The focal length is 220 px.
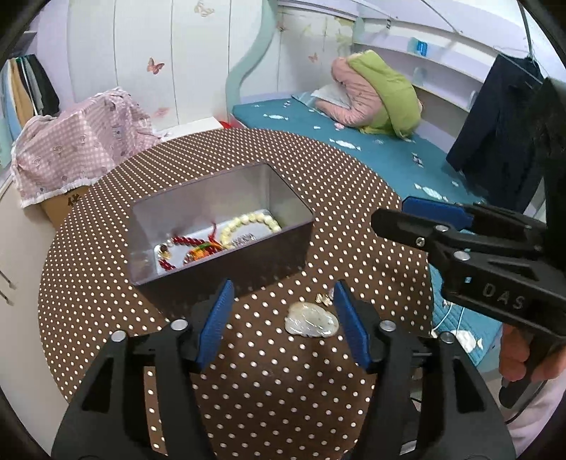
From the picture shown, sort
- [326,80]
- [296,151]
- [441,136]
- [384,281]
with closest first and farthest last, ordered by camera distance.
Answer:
1. [384,281]
2. [296,151]
3. [441,136]
4. [326,80]

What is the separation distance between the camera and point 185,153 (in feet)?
1.186

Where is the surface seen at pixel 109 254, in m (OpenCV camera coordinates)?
(-0.210, 0.032, 0.200)

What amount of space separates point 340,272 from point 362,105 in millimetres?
1226

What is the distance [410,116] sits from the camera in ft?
3.399

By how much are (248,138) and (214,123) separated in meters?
1.099

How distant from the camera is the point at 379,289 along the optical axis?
0.190 m

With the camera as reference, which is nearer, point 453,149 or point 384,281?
point 384,281

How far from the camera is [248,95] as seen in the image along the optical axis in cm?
139.2

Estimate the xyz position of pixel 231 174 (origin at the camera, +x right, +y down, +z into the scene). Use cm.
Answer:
(-4.9, -5.1, 20.0)

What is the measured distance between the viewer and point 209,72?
1.149 m

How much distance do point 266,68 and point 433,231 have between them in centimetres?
170.7

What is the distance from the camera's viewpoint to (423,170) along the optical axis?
93.2 centimetres

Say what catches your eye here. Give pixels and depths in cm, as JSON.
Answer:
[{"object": "pale pendant", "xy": [310, 320], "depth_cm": 16.1}, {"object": "dotted table", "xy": [265, 389], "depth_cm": 12.9}, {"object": "metal tin", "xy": [283, 198], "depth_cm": 20.3}]

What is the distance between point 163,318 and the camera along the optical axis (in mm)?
161

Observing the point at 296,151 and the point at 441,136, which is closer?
the point at 296,151

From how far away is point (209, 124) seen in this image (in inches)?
50.11

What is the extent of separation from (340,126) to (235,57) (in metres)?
0.887
